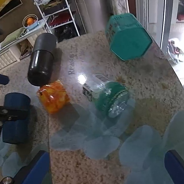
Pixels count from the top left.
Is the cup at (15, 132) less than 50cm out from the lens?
yes

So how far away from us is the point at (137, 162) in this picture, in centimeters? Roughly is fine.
Its depth is about 21cm.

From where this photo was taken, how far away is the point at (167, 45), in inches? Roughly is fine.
It's about 40in away.

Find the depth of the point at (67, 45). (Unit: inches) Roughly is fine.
Its depth is about 18in.

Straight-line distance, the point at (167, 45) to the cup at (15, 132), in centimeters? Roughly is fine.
Looks like 121cm.

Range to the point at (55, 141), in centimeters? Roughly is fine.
Approximately 28cm.

